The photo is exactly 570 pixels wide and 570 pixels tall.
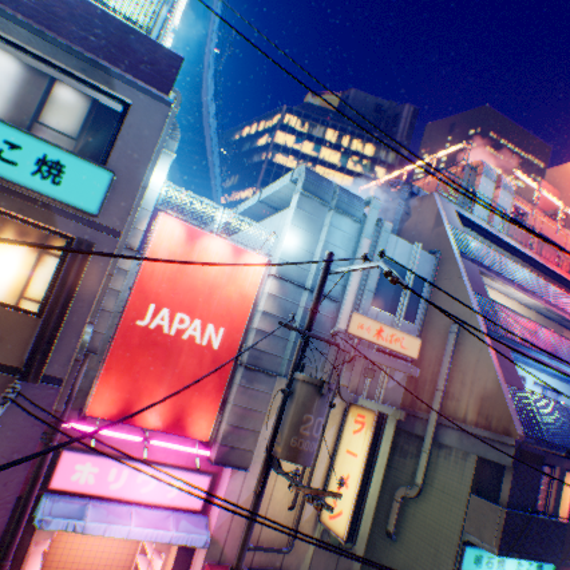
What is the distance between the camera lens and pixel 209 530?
10.8 meters

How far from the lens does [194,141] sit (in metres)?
38.7

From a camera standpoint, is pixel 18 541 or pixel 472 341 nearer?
pixel 18 541

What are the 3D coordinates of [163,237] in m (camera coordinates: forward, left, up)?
(10.52, 2.93, 1.14)

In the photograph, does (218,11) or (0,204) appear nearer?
(0,204)

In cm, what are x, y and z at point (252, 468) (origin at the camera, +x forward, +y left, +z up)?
(1137, 87, -495)

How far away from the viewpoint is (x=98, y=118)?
362 inches

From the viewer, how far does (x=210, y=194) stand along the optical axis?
5032 cm

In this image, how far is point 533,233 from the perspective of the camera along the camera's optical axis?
6460 mm

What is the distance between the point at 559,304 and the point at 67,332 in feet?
68.3

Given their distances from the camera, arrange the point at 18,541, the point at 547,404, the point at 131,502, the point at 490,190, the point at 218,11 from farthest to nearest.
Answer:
1. the point at 218,11
2. the point at 490,190
3. the point at 547,404
4. the point at 131,502
5. the point at 18,541

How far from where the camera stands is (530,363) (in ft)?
55.6

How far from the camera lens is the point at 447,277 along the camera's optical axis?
1638 centimetres

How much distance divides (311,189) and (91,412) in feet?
26.1

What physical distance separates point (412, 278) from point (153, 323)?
8.51 metres

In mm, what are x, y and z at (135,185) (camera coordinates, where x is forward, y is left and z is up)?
(8781, 3005, 2001)

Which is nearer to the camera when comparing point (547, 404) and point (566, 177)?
point (547, 404)

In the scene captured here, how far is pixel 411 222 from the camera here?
19683 millimetres

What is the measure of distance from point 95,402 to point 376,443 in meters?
7.06

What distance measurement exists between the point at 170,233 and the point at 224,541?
26.2 feet

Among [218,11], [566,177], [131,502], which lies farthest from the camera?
[566,177]

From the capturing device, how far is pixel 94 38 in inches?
338

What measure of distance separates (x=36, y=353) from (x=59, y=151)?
12.4 feet
